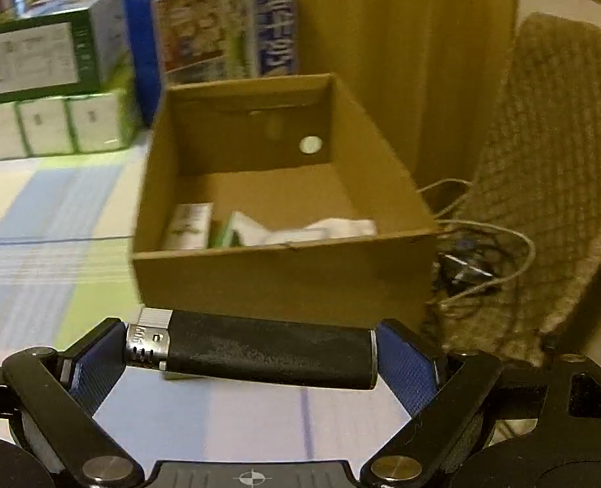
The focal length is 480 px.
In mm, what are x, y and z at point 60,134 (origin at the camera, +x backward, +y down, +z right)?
(-673, -164, -363)

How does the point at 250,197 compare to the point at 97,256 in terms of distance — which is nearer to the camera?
the point at 97,256

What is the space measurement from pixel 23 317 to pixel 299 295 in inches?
11.40

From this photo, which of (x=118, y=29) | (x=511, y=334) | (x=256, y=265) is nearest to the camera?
(x=256, y=265)

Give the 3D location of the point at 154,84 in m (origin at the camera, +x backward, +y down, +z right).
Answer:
(-0.685, -0.237, -0.216)

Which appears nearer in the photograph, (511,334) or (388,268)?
(388,268)

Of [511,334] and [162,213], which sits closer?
[162,213]

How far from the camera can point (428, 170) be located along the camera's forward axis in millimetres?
1099

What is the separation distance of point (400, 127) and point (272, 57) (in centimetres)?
34.6

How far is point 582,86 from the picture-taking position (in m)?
0.671

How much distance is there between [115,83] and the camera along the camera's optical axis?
0.681 metres

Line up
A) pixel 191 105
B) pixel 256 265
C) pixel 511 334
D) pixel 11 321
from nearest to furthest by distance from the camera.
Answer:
pixel 256 265, pixel 11 321, pixel 191 105, pixel 511 334

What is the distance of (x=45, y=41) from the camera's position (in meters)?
0.587

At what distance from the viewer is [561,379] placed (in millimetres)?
81

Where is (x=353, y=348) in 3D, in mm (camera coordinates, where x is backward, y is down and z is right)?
(-138, 30, 15)

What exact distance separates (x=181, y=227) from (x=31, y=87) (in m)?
0.375

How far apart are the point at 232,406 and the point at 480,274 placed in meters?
0.697

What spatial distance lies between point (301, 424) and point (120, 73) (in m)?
0.614

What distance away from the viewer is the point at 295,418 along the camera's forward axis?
361mm

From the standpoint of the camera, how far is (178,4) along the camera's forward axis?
62.7 cm

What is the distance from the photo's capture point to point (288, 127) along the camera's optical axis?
620mm

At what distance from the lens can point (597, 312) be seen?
762 millimetres

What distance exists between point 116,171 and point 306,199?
27.8 cm
